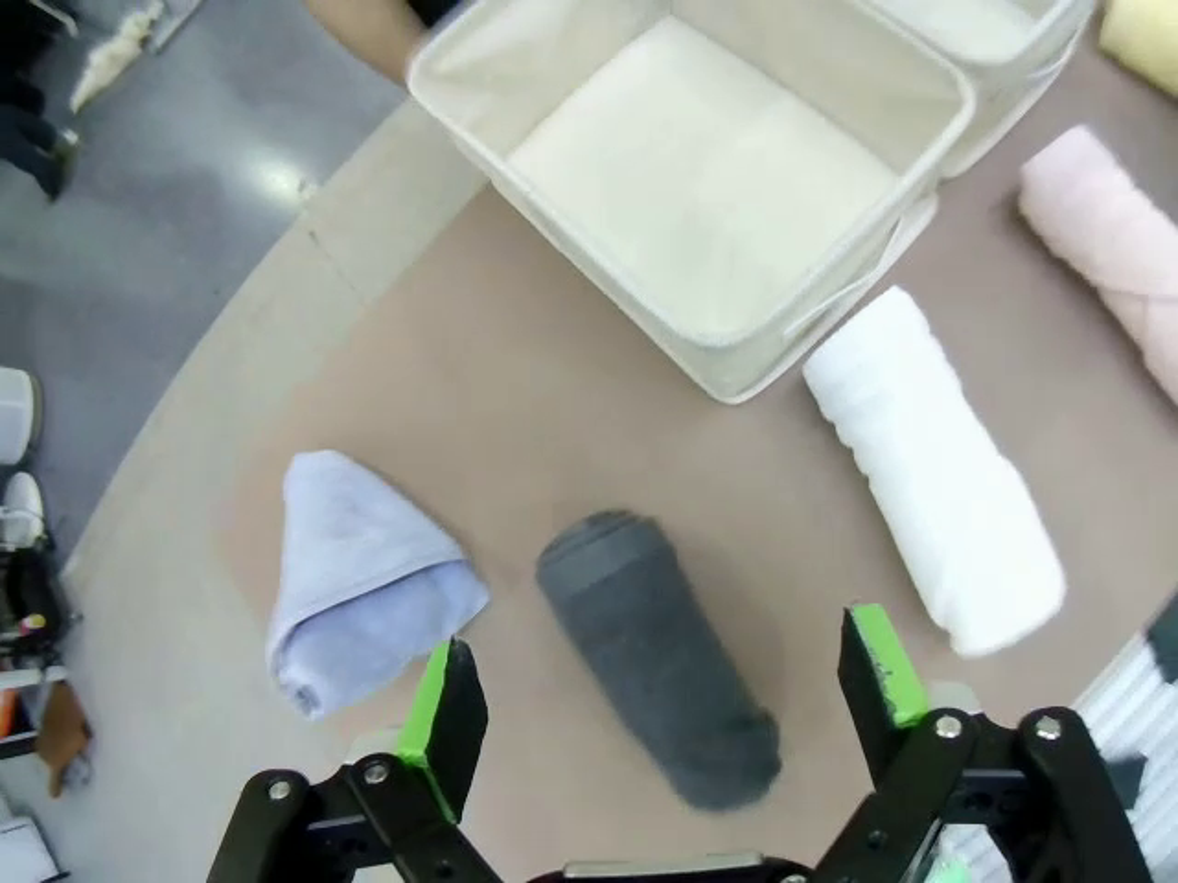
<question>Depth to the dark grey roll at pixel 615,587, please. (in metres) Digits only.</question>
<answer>0.382</answer>
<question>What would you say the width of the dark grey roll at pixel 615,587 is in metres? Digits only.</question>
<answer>0.074</answer>
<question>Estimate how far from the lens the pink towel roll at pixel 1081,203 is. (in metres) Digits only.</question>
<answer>0.313</answer>
